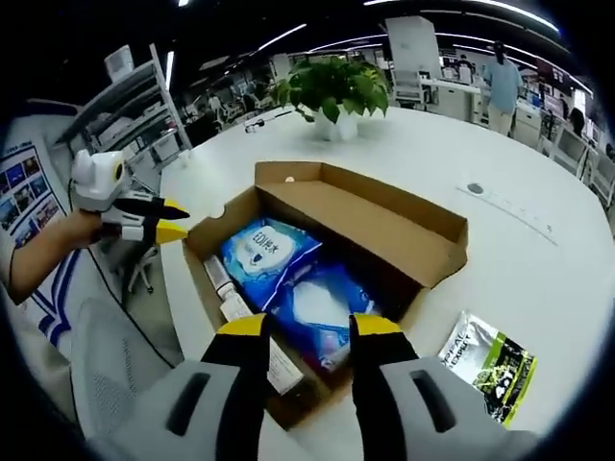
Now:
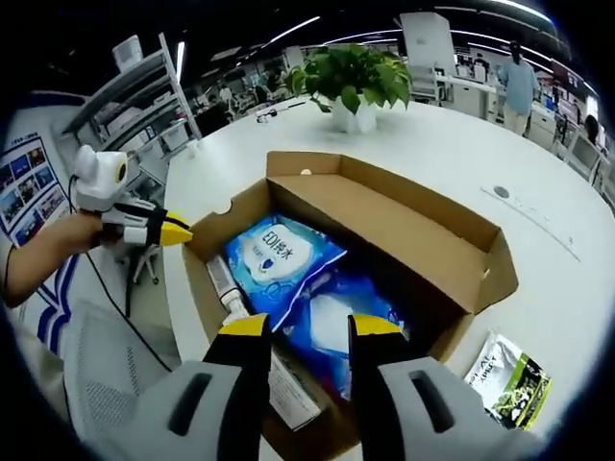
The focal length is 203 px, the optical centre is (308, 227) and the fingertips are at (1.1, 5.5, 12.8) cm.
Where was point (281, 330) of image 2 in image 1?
[269, 310]
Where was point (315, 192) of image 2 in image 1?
[298, 197]
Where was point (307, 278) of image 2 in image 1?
[289, 265]
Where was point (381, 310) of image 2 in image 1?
[354, 291]
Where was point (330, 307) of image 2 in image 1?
[310, 291]
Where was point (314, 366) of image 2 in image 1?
[298, 339]
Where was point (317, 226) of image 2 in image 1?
[299, 225]
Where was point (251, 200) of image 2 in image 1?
[242, 205]
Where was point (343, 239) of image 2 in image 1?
[320, 234]
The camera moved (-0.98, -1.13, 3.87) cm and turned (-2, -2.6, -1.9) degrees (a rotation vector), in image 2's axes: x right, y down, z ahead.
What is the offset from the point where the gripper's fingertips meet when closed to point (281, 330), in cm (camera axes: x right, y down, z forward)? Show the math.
Match in image 1: (269, 310)
Lens distortion: too large to triangulate
Depth by eye ≈ 15.4 cm
Right of the camera ≈ -2.3 cm
Down from the camera ≈ 8.8 cm
Offset = (right, down, depth) - fingertips = (-2.3, 8.8, 15.4) - (1.1, 5.5, 12.8) = (-3.4, 3.3, 2.6) cm
If I closed now, would that point be between the fingertips? no
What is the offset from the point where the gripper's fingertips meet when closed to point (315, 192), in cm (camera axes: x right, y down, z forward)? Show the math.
Match in image 1: (298, 197)
Lens distortion: small
With the camera's turn undone = (298, 197) rotated by (2, 2.6, 1.9) degrees = (308, 190)
Parallax in x = 308 - 315 = -7 px, too small to triangulate
Depth by eye ≈ 25.1 cm
Right of the camera = (x - centre x) * depth / focal length = (315 - 308) * 25.1 / 203 = 0.9 cm
Down from the camera = (y - centre y) * depth / focal length = (192 - 227) * 25.1 / 203 = -4.3 cm
Offset = (right, down, depth) - fingertips = (0.9, -4.3, 25.1) - (1.1, 5.5, 12.8) = (-0.2, -9.8, 12.3) cm
If I closed now, would that point be between the fingertips? no
